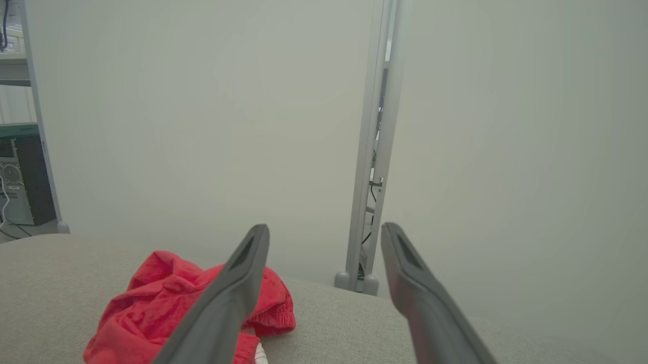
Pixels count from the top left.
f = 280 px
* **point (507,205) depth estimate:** 58 centimeters
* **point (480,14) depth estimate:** 55 centimeters
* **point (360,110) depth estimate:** 62 centimeters
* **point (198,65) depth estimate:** 68 centimeters
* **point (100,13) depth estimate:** 70 centimeters
